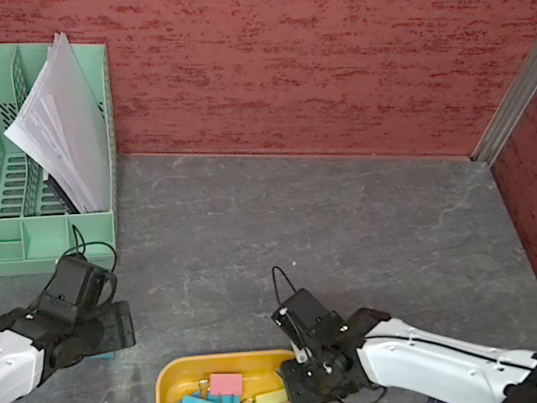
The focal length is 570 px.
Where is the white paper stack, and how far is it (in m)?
(62, 125), 0.958 m
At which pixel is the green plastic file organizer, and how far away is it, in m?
(23, 137), 0.901 m
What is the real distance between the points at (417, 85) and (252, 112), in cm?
32.8
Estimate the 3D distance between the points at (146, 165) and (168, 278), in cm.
29.4
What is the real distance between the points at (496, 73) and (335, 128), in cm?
31.9
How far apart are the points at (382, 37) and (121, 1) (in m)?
0.48
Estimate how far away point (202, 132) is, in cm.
122.6
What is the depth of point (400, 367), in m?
0.59
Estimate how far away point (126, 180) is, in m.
1.19
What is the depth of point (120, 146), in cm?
126.1
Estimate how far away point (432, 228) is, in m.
1.12
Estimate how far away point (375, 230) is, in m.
1.12
